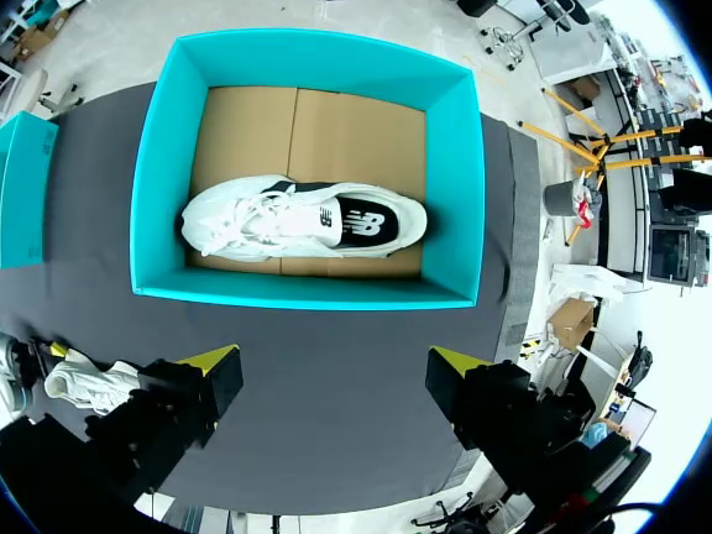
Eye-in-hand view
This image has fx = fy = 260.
* **distance between the tongue at pixel x=300, y=220 and the shoe at pixel x=255, y=218 (inches):** 2.0
* **the shoe at pixel x=255, y=218 measured width (inches):** 3.1
